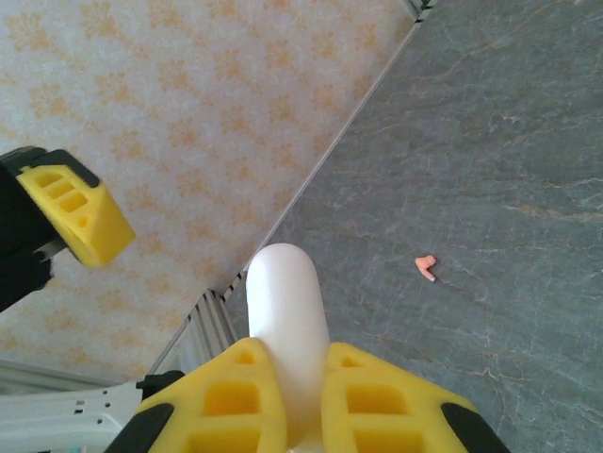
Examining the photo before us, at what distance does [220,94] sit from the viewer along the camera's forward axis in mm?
652

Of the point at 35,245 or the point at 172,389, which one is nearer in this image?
the point at 172,389

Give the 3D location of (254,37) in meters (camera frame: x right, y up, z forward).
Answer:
(-0.088, 0.323, 0.637)

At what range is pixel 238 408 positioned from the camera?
0.236 feet

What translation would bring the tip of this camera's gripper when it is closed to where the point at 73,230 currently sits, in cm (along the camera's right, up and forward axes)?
(-9.8, 3.2, 6.1)

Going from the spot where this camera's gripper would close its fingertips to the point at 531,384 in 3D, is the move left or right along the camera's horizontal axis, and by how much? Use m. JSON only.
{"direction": "right", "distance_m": 0.186}

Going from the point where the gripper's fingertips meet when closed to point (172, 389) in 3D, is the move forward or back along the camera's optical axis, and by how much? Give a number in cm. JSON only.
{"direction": "back", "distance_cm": 2.4}

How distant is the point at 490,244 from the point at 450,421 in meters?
0.363

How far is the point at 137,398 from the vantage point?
46.2 centimetres

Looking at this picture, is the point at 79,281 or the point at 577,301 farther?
the point at 79,281

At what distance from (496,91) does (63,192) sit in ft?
1.597

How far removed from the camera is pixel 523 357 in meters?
0.313

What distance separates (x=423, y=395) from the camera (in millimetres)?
65

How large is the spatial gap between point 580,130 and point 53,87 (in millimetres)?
689

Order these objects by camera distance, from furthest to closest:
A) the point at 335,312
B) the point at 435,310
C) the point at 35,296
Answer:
the point at 35,296
the point at 335,312
the point at 435,310

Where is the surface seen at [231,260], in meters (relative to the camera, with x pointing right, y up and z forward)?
(-0.159, -0.078, 0.791)

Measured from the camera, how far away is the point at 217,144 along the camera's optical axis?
2.242 ft

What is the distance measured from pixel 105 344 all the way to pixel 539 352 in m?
0.764

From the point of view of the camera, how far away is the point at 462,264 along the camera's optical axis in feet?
1.288

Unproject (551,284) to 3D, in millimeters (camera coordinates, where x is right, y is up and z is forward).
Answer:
(217, -54, 322)

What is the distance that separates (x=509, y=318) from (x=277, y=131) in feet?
1.731

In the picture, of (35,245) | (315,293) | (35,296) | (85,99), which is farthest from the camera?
(35,296)

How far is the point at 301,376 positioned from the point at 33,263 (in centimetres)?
20.2

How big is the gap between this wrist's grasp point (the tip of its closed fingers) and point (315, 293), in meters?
0.018

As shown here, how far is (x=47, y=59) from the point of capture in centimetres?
53.3

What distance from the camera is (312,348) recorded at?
0.291 feet

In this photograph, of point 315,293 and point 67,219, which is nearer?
point 315,293
